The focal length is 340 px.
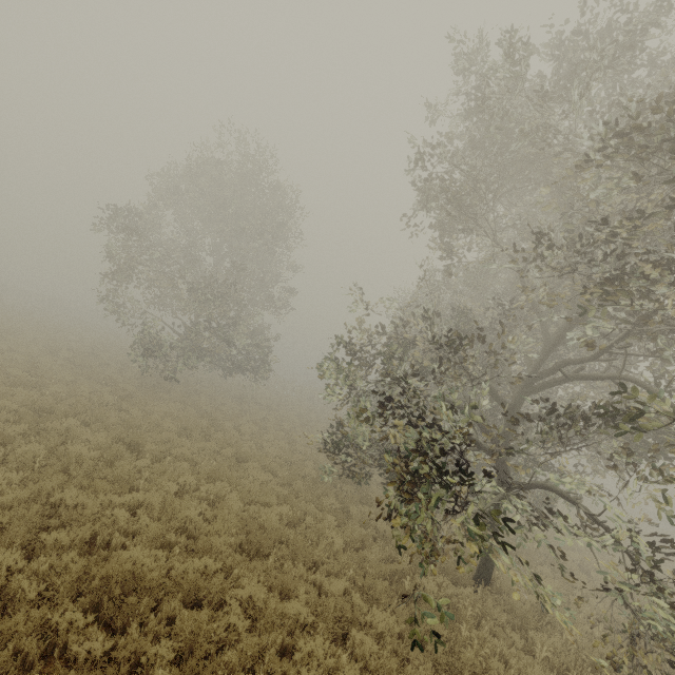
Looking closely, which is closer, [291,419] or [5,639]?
[5,639]

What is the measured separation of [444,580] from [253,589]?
214 inches

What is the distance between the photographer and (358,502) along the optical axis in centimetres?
1216

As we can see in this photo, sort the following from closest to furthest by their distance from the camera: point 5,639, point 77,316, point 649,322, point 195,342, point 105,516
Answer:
point 5,639 < point 649,322 < point 105,516 < point 195,342 < point 77,316

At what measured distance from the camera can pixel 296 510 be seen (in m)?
10.2

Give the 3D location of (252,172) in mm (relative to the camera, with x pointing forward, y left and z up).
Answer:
(20828, 5240, 10186)

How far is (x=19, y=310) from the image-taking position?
31.4 metres

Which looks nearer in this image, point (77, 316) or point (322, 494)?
point (322, 494)

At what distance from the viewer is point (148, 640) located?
14.9 ft

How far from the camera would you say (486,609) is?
8.35 m

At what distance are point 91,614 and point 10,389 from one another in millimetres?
9833

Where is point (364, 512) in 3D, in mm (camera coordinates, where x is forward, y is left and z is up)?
(11164, -890, -5774)

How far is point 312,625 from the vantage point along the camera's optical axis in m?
6.06

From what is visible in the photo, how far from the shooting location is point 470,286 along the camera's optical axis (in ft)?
50.3

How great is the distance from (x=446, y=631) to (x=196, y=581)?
4.91 m

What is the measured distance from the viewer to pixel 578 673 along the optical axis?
670 cm

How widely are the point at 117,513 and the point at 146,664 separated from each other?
3428mm

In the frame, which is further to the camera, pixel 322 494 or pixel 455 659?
pixel 322 494

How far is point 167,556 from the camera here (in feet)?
22.4

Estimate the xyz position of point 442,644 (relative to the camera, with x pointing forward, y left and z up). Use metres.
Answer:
(4.83, -1.50, -4.40)

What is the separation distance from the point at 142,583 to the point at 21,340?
72.2 ft

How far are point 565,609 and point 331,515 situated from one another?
21.3 feet

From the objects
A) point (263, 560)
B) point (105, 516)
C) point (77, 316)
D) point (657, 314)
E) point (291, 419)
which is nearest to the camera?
point (657, 314)
